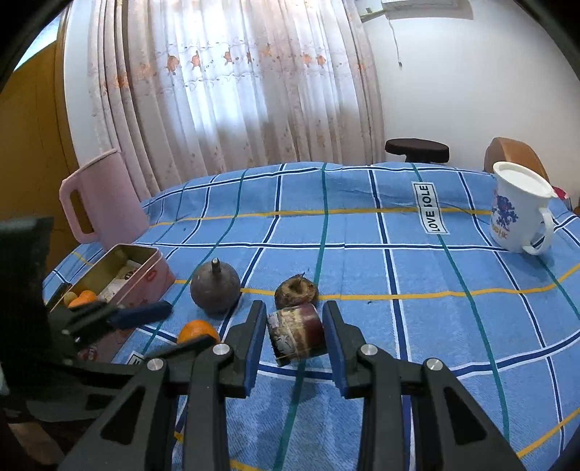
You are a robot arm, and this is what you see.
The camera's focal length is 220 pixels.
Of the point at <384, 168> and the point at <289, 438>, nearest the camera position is the point at <289, 438>.
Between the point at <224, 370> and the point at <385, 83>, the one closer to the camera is the point at <224, 370>.
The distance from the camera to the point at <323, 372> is 0.14 meters.
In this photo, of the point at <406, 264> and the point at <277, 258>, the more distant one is the point at <277, 258>.
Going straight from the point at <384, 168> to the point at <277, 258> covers 0.22 meters.
